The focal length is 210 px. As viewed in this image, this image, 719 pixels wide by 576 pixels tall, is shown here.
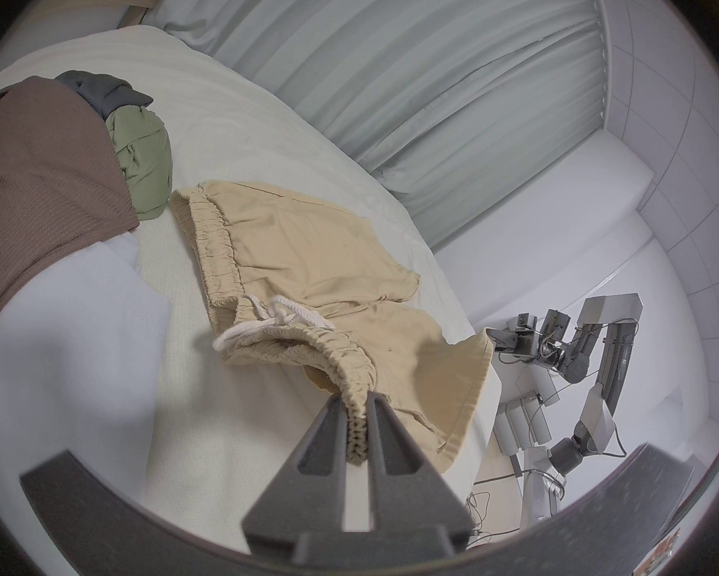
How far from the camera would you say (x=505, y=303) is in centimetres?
205.1

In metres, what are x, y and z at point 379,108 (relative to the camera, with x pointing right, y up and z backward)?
(0.121, 0.993, -0.950)

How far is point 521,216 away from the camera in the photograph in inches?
68.71

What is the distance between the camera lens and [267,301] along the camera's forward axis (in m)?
0.17

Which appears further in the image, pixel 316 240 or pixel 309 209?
pixel 309 209

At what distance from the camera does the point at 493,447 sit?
170.2cm

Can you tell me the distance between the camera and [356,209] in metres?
0.57

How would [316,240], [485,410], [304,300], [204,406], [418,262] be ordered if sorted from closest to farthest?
[204,406] → [304,300] → [316,240] → [485,410] → [418,262]

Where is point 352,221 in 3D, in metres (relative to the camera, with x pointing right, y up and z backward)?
(-0.015, 0.149, -0.462)

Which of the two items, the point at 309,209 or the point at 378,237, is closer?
the point at 309,209

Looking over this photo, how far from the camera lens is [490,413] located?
0.59 m

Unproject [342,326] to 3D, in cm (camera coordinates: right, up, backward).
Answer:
(-2.0, -4.5, -24.4)

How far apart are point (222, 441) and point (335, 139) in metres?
1.35

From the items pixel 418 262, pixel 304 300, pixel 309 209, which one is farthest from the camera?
pixel 418 262

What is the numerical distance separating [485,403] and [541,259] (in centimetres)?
183.2

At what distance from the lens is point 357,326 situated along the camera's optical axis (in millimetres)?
269

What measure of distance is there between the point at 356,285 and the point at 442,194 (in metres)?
1.72

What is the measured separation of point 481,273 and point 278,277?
2227mm

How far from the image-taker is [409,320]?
36.7 centimetres

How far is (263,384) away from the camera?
14.8cm

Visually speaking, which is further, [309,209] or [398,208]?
[398,208]

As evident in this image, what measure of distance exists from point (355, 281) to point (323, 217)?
12.9 cm

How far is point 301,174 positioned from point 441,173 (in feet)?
4.60
